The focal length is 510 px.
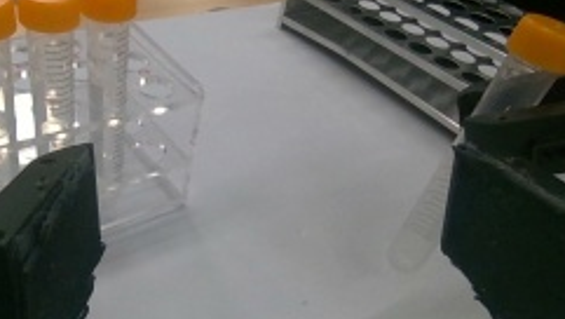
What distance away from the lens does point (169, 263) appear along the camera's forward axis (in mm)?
241

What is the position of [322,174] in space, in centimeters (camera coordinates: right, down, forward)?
(2.4, 1.0, 32.3)

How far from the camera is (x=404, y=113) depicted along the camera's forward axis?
40.7 cm

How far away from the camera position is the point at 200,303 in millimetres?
228

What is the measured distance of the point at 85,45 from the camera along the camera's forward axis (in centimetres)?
18.7

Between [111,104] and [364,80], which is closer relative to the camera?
[111,104]

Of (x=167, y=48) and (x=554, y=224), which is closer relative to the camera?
(x=554, y=224)

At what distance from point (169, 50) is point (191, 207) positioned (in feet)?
0.574

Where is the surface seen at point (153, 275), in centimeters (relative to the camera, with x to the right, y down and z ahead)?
(-6.1, 5.5, 23.3)

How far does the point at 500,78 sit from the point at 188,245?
15.7cm

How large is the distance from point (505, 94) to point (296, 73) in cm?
25.2

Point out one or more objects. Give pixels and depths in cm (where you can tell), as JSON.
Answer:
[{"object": "orange cap", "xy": [533, 55], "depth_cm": 16.7}, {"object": "grey metal grid rack", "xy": [416, 17]}]

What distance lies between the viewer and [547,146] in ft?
0.559

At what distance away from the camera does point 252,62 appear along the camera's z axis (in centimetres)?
41.4

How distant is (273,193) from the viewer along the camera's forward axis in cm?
29.8

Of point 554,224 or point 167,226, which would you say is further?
point 167,226

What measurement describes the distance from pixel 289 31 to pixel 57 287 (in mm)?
426

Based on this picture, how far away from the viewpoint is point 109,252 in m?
0.237
